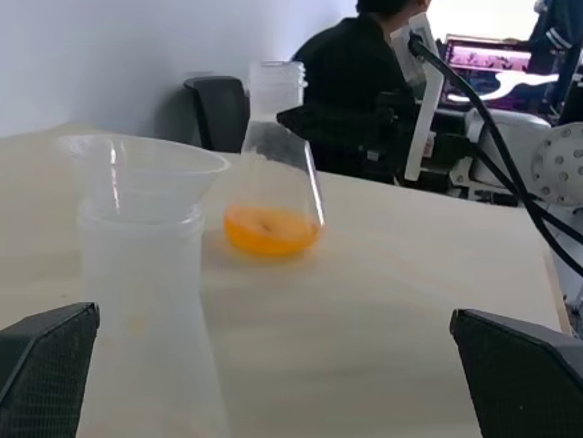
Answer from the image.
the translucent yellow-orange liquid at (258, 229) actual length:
8 centimetres.
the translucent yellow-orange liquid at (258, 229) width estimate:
4 centimetres.
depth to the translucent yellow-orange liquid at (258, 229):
44 centimetres.
